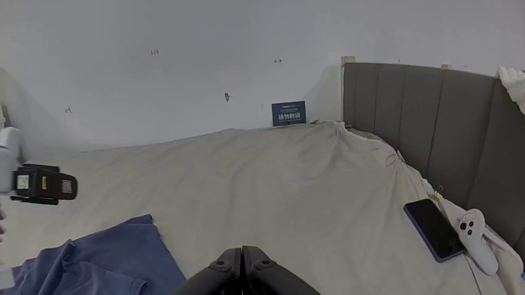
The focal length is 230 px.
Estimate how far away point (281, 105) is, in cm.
113.2
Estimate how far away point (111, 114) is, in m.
1.108
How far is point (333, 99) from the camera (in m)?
1.125
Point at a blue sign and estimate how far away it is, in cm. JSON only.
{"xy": [290, 113], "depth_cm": 114.9}
